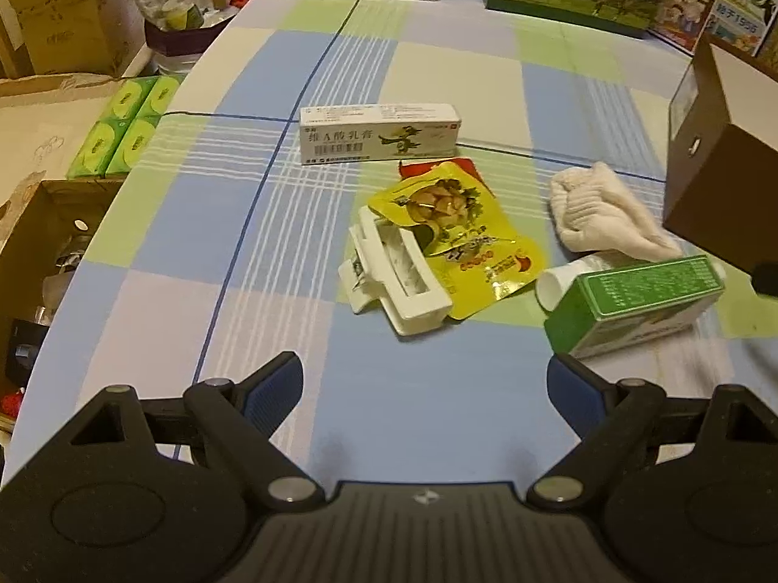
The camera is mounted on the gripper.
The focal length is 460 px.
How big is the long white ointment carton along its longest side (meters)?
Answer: 0.126 m.
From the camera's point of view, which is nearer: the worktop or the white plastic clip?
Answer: The white plastic clip.
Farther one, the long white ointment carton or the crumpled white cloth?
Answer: The long white ointment carton.
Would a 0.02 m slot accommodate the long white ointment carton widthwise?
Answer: No.
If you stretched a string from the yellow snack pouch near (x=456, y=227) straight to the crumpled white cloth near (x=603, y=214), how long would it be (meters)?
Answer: 0.102 m.
